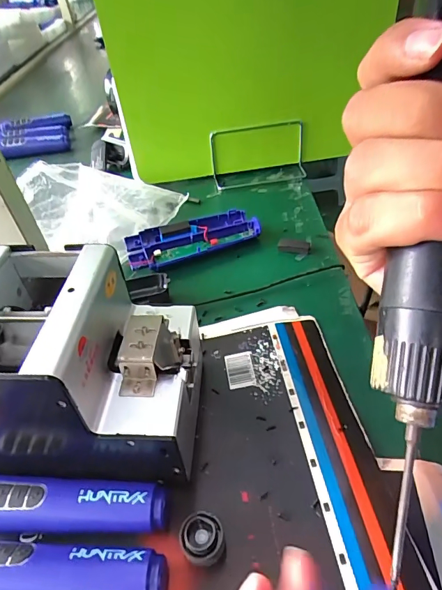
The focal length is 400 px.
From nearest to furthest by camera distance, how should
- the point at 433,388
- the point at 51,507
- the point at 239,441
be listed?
the point at 433,388 → the point at 51,507 → the point at 239,441

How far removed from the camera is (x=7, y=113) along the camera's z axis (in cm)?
131.0

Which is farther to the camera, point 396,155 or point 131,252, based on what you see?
point 131,252

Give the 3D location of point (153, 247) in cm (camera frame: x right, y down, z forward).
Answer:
(-8.7, -6.0, 51.3)

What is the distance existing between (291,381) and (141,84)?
37.5 cm

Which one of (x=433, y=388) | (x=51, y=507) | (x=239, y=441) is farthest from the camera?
(x=239, y=441)

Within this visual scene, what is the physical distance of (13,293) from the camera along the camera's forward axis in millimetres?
322

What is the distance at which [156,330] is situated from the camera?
302 millimetres

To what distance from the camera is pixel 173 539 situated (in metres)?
0.290

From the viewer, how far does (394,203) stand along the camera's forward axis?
0.451 feet

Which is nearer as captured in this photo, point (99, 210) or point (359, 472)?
point (359, 472)

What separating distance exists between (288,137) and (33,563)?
638 millimetres

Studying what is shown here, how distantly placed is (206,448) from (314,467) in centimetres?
8.9

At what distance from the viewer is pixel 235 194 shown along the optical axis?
0.628 metres

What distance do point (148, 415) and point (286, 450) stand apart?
0.118 meters

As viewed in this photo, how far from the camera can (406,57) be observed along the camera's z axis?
142mm

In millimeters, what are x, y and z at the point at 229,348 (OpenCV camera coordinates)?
(8, 54, 408)

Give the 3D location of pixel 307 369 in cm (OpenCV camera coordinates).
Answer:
(8.1, 7.0, 37.6)

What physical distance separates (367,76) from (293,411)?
26.6cm

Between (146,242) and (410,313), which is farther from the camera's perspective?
(146,242)

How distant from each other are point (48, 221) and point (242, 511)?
445 mm

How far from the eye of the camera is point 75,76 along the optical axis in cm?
166.5

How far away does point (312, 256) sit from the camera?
505 millimetres
